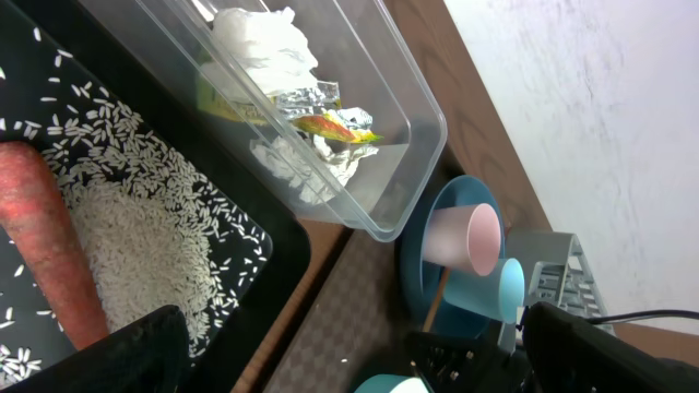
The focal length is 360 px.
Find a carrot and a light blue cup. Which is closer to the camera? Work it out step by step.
Carrot: at (35, 217), depth ≈ 17.4 cm
Light blue cup: at (488, 295), depth ≈ 39.8 cm
Depths: 17.4 < 39.8
Closer to the camera: carrot
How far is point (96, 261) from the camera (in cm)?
20.9
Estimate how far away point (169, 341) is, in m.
0.090
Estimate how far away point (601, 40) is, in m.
0.450
